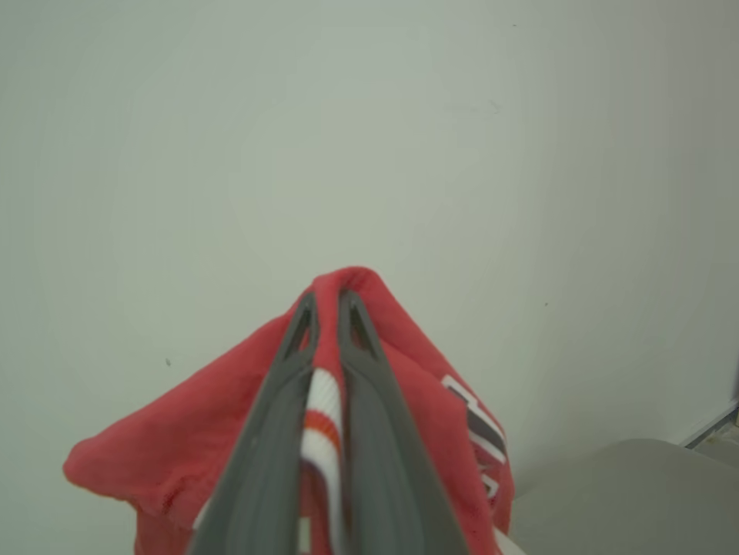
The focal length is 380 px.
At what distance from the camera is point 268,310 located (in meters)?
0.41

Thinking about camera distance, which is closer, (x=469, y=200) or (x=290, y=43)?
(x=290, y=43)

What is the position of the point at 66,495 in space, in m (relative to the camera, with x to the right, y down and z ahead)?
(-0.300, 0.219, 0.334)

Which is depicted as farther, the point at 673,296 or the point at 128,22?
the point at 673,296

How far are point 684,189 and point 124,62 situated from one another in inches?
36.84

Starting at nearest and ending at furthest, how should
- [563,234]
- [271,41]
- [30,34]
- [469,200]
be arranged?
[30,34] < [271,41] < [469,200] < [563,234]

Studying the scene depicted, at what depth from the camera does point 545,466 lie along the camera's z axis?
26.67 inches

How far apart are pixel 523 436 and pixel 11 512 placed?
0.68m

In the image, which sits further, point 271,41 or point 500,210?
point 500,210

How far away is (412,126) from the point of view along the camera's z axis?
46.4 centimetres

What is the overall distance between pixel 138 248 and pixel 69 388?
0.15 m

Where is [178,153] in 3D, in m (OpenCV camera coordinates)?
(-0.186, -0.122, 0.344)

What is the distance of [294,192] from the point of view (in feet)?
1.33

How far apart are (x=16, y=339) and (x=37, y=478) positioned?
14.0cm

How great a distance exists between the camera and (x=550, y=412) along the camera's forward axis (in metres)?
0.67

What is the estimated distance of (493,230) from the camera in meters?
0.55

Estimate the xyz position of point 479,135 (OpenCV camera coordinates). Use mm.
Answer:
(145, -188, 513)

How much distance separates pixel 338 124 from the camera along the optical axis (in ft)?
1.37

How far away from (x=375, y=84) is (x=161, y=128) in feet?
0.80

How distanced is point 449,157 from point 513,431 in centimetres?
43.7

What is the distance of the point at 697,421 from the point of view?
3.020 feet

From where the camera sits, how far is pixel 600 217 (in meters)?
0.66

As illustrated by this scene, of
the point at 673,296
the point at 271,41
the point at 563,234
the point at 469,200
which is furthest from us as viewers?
the point at 673,296
